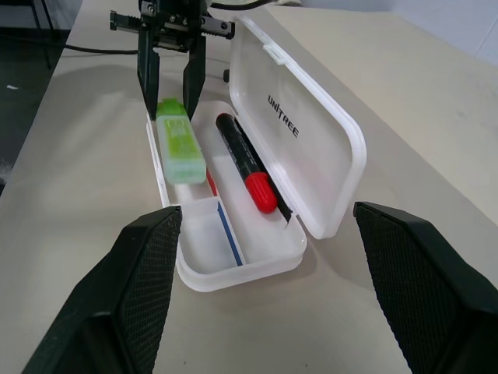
[request] At what distance from the camera does the red marker at pixel column 254, row 179 appear in cm?
[reply] 24
[request] With the gripper opened to 6.8 centimeters, will the lime-green marker at pixel column 184, row 164 fit between the fingers? Return a boolean.
[reply] True
[request] Give the depth of the lime-green marker at pixel column 184, row 164 relative to the camera. Use cm.
[reply] 22
